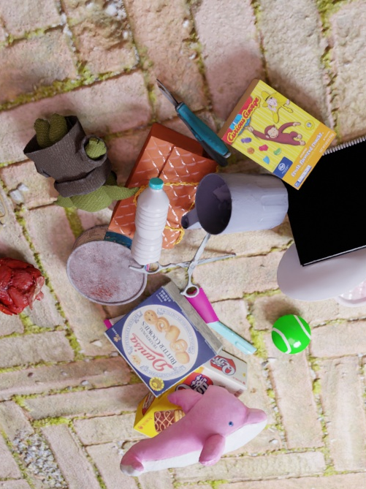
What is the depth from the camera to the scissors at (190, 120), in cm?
88.4
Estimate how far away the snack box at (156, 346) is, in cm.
111.8
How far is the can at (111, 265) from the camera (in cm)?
107.7
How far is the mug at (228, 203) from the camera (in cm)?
94.5
